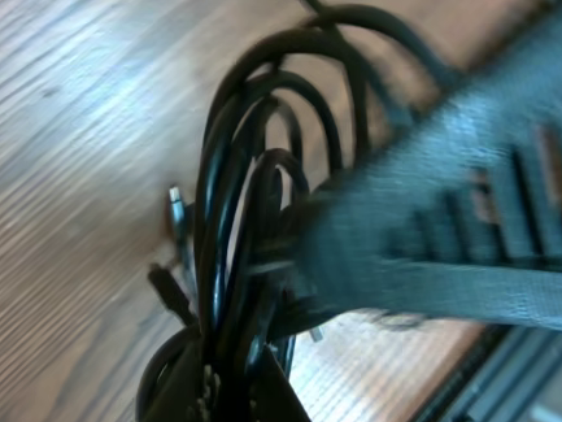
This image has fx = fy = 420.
The pale-tipped plug located at <175, 211> has a depth from the camera of 8.9 in.
Checking the spot at pixel <126, 212> against the spot at pixel <493, 118>, the farther from the camera turns out to be the spot at pixel <126, 212>.
Of the spot at pixel <69, 168> and the spot at pixel <383, 330>, nearest the camera position is the spot at pixel <69, 168>.
